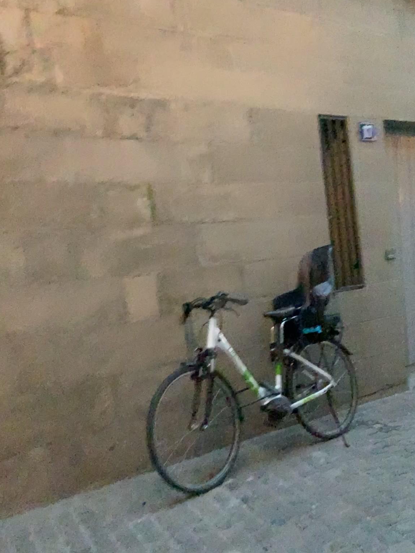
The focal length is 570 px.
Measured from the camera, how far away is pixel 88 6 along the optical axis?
11.5 ft

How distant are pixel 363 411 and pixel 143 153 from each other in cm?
256

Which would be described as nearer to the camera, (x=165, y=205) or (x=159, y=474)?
(x=159, y=474)

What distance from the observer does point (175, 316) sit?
3.76m

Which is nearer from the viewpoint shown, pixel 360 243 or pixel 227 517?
pixel 227 517

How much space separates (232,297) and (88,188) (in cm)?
123

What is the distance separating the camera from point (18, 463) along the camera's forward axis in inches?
122

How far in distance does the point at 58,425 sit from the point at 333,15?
3.91 m

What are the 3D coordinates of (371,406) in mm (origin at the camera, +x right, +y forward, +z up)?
(1303, 4548, -1031)

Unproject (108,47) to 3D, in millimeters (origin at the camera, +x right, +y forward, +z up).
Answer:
(-618, 3567, 1423)

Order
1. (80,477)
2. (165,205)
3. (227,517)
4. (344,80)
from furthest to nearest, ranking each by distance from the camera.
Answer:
(344,80) → (165,205) → (80,477) → (227,517)

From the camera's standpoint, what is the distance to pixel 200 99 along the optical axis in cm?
397

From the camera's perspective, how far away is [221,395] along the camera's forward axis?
3.92 m

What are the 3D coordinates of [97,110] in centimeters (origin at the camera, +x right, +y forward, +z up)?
(-67, 350, 101)

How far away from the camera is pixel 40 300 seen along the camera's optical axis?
127 inches

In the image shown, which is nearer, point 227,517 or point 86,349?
point 227,517

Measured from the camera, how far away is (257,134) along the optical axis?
4262 mm

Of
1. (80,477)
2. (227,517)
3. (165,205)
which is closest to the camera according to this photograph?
(227,517)

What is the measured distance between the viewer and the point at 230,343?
397 cm

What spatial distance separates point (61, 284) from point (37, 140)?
2.73ft

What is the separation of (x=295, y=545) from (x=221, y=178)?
2.41 metres

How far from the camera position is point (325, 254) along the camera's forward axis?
4.45 m

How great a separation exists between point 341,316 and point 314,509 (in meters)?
2.12
